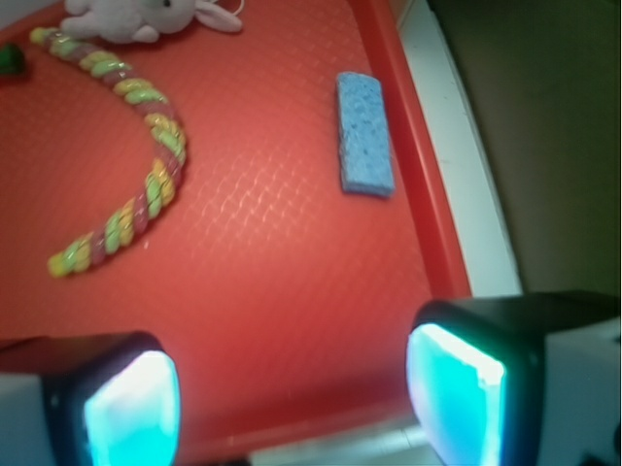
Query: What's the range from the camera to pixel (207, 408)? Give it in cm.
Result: Looks like 18.6 cm.
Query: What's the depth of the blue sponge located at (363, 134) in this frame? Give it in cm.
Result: That's 19.0 cm.
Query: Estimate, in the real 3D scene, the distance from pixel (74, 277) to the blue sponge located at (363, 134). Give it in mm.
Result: Roughly 196 mm in a straight line.
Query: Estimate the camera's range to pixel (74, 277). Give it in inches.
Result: 7.4 in or so.
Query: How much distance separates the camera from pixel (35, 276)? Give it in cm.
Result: 18.8 cm from the camera.
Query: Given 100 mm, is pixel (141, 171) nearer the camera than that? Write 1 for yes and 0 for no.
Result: 0
